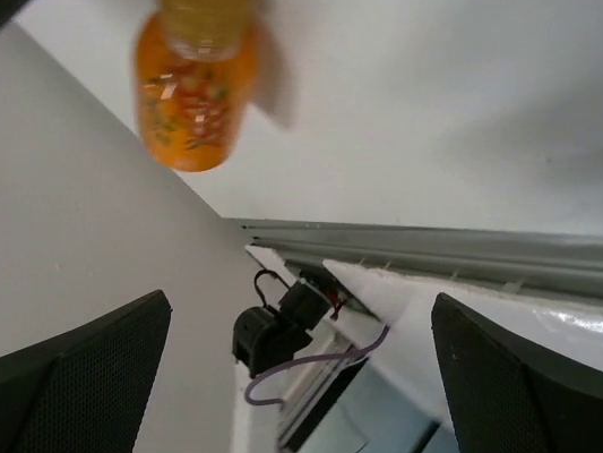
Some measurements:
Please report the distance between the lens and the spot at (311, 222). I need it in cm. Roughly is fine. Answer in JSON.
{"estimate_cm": 45}
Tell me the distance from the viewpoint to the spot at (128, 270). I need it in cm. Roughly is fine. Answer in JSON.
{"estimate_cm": 85}
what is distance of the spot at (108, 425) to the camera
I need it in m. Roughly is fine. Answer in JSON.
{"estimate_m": 0.11}
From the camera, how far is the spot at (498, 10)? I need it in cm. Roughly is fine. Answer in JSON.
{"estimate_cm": 13}
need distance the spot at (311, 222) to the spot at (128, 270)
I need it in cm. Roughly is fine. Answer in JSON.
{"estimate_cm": 53}
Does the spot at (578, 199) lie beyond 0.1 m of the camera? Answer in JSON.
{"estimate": true}
